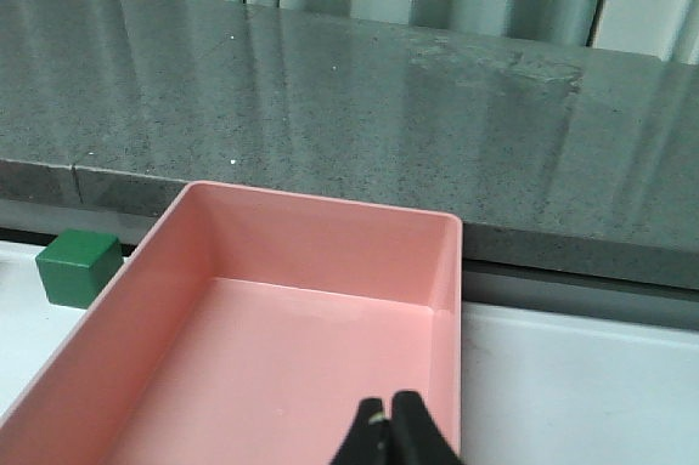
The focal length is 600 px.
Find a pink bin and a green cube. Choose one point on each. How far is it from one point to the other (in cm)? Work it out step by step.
Pink bin: pixel (192, 407), depth ≈ 44.6 cm
Green cube: pixel (82, 260), depth ≈ 50.8 cm
Gap in the image plane ≈ 15.8 cm
Depth gap = 50.8 - 44.6 = 6.2 cm
Straight-line distance = sqrt(gap in the image plane^2 + depth gap^2) = sqrt(15.8^2 + 6.2^2) = 17.0 cm
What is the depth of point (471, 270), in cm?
56.7
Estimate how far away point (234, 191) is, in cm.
51.4
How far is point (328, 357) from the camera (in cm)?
50.1
